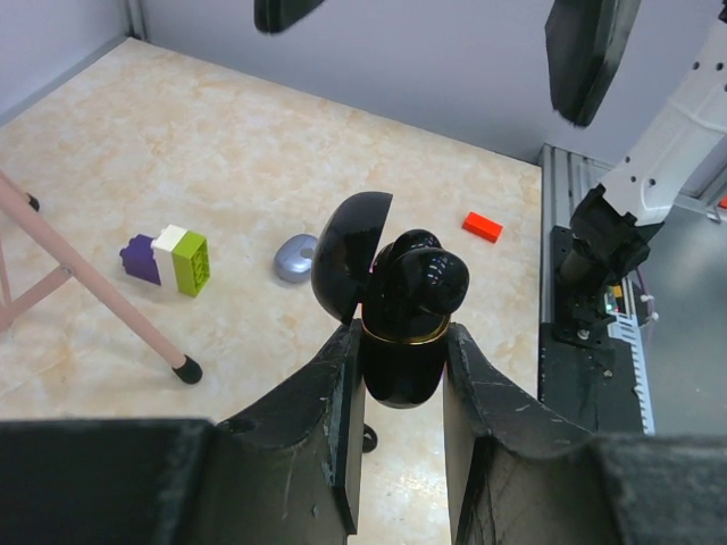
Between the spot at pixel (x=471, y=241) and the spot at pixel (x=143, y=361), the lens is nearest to the spot at pixel (x=143, y=361).
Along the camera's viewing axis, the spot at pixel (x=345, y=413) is 9.3 cm out.
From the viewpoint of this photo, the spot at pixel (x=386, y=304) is 11.2 cm away.
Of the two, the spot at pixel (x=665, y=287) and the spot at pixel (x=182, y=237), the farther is the spot at pixel (x=665, y=287).
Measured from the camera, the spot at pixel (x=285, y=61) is 84.5 cm away.
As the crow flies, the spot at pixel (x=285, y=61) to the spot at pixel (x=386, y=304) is 83.1 cm.
